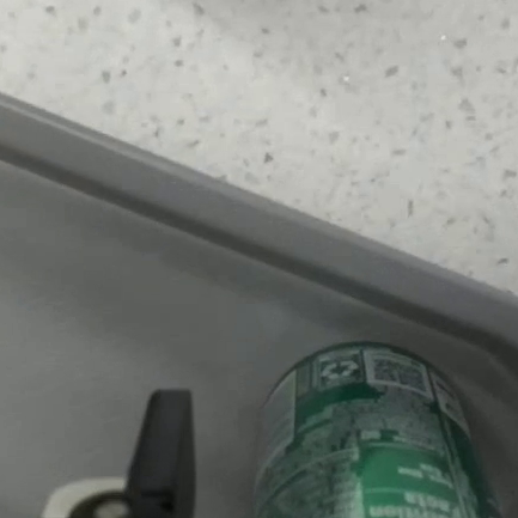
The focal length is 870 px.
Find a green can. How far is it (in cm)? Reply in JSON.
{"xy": [376, 489], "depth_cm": 16.7}
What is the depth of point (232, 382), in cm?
24.8
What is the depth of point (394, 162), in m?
0.22
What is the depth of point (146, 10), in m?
0.21
